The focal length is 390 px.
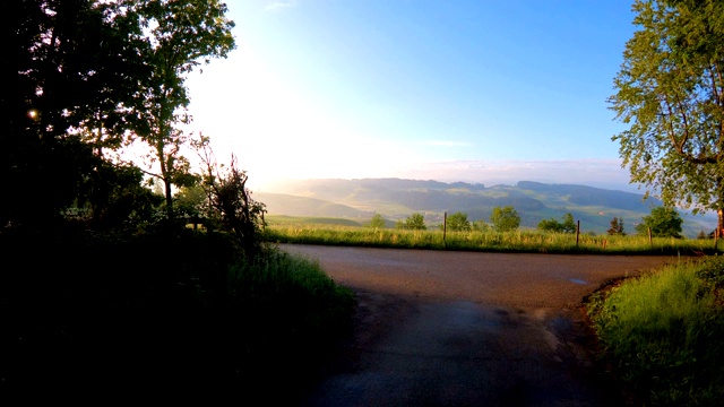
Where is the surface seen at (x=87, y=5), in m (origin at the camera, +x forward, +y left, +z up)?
(8.53, 6.03, 4.36)

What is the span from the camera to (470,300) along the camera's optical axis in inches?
334

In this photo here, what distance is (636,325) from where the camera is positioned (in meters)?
5.95

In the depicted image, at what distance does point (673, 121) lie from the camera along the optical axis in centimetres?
1831

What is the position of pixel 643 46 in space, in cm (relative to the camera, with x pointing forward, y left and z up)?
(1797, -1302, 725)

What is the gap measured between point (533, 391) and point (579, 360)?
1456mm

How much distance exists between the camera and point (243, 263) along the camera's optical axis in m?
7.33

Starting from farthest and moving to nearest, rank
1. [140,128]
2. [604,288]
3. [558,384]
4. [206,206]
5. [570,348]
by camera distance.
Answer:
1. [140,128]
2. [604,288]
3. [206,206]
4. [570,348]
5. [558,384]

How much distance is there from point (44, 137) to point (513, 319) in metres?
8.40

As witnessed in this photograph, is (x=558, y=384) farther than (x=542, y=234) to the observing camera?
No

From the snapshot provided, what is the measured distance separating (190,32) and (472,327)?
57.6 ft

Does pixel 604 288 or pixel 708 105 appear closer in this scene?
pixel 604 288

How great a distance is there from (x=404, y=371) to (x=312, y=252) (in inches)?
413

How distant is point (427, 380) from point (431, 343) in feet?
3.98

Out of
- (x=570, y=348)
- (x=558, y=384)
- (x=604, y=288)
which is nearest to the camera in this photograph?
(x=558, y=384)

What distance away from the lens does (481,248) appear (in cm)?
1673

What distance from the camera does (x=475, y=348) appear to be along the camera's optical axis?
580 centimetres

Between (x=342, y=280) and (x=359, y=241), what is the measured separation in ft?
25.9

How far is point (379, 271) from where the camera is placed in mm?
11352

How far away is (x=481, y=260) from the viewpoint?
13.9 m

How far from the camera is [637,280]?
31.5 ft

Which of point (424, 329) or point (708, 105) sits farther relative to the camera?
point (708, 105)

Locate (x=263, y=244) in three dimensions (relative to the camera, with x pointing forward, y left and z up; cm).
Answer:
(930, 237, -99)
